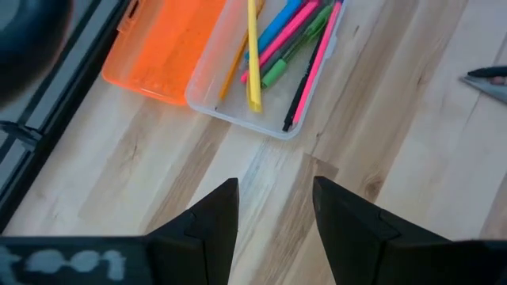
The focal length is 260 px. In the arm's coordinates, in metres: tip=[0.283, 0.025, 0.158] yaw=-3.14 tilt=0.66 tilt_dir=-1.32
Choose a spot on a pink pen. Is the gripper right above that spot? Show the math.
Pink pen: at (279, 39)
Where the gripper would land: (296, 207)
Gap right in the picture ≈ -0.010 m
Gap up in the picture ≈ 0.189 m
Picture right, in the arm's axes = (cos(yaw), sin(yaw)) = (cos(-3.14), sin(-3.14)) = (-1.000, -0.002)
Picture up, in the arm's axes = (-sin(yaw), cos(yaw)) = (0.002, -1.000)
Move = gap right * picture right + gap up * picture up = -0.010 * (-1.000, -0.002) + 0.189 * (0.002, -1.000) = (0.010, -0.189) m
Goal = tip + move = (0.283, 0.025) + (0.010, -0.189) = (0.293, -0.164) m
Distance to move = sqrt(0.010^2 + (-0.189)^2) = 0.189 m
Lined up (within 0.02 m)? 0.189 >= 0.02, so no
